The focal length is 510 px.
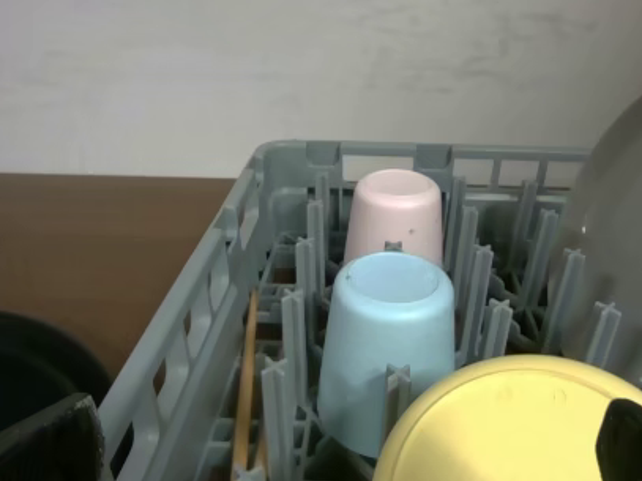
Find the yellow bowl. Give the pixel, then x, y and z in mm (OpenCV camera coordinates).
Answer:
[521, 442], at (72, 72, 180)

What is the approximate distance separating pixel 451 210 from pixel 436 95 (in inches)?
7.76

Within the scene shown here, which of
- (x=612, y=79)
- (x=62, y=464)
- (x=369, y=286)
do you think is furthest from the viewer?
(x=612, y=79)

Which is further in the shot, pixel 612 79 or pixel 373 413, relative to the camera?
pixel 612 79

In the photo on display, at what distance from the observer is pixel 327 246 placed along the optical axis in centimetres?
43.0

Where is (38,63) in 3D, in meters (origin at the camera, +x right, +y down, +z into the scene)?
(-0.322, -0.202, 0.593)

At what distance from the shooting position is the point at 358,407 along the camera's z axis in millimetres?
254

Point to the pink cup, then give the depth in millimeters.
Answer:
[395,213], 329 millimeters

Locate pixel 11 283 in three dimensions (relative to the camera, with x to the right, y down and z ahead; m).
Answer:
(-0.265, 0.036, 0.448)

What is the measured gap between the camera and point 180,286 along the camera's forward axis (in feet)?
0.85

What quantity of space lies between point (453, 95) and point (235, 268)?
0.35 meters

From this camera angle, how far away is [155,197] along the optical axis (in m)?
0.59

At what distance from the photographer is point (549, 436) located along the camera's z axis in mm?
180

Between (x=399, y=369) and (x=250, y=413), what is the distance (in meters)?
0.10

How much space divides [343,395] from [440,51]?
419 millimetres

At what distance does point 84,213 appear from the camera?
562 millimetres

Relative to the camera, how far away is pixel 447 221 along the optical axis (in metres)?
0.43

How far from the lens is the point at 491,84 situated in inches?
21.88

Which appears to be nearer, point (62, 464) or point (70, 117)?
point (62, 464)
